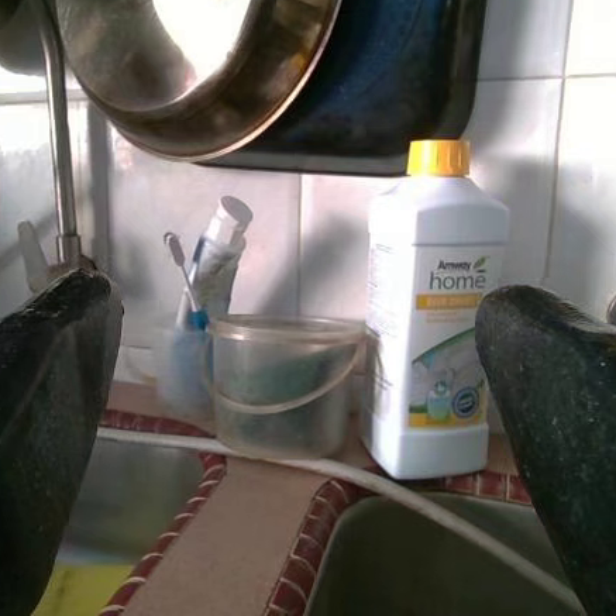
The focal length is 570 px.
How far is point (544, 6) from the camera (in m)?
0.40
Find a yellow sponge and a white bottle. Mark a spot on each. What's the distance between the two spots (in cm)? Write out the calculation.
Yellow sponge: pixel (78, 591), depth ≈ 45.3 cm
White bottle: pixel (439, 231), depth ≈ 35.1 cm
Difference in the image plane ≈ 38.1 cm
Depth difference = 45.3 - 35.1 = 10.2 cm
Straight-line distance = √(difference in the image plane² + depth difference²) = √(38.1² + 10.2²) = 39.4 cm
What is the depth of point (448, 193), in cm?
35.5
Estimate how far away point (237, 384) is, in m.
0.39
